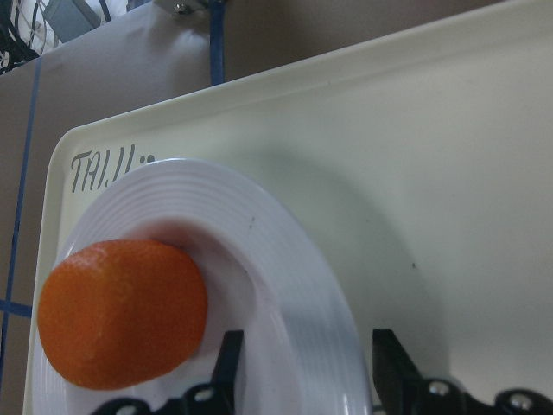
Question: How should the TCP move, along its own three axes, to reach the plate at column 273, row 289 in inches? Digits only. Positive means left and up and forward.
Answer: [+0.5, +1.0, +0.1]

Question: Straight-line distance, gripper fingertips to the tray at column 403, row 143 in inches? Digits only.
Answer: 3.9

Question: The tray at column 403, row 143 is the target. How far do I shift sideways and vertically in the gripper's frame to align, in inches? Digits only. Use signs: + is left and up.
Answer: [-1.7, +3.3]

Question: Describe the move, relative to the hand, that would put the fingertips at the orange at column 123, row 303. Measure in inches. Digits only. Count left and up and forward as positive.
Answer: [+3.1, +0.5, +0.7]

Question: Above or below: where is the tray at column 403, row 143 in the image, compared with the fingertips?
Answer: above

